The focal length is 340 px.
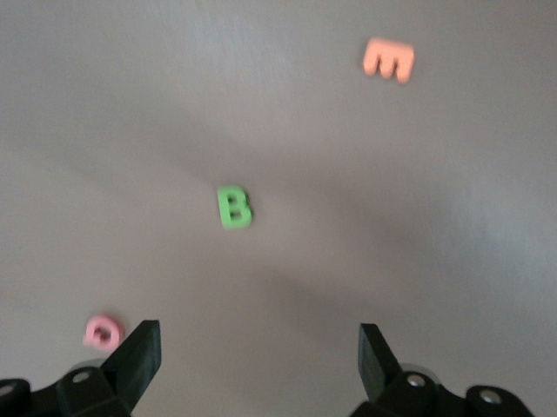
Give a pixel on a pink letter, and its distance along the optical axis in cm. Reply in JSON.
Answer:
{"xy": [104, 330], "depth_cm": 32.7}

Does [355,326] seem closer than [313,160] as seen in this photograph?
No

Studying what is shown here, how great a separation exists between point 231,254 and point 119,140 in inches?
5.14

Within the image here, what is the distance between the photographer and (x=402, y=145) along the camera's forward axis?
0.812ft

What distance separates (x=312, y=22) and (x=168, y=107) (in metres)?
0.123

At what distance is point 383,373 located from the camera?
0.115m

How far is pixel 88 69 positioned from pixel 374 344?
0.910 feet

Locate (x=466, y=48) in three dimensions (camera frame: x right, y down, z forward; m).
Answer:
(0.124, -0.111, 0.225)

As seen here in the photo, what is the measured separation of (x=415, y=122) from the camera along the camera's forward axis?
0.794 ft

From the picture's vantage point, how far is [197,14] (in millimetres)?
238

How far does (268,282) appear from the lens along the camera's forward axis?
11.51 inches

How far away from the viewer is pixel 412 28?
0.738 feet

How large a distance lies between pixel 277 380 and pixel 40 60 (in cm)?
33.9

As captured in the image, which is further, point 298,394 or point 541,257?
point 298,394

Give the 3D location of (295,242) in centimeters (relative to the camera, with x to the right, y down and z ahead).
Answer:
(1.2, 2.5, 27.9)

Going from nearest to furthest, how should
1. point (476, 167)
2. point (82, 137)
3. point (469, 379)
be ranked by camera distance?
point (476, 167) → point (82, 137) → point (469, 379)

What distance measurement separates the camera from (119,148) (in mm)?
274

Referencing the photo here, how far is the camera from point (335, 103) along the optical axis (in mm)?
245
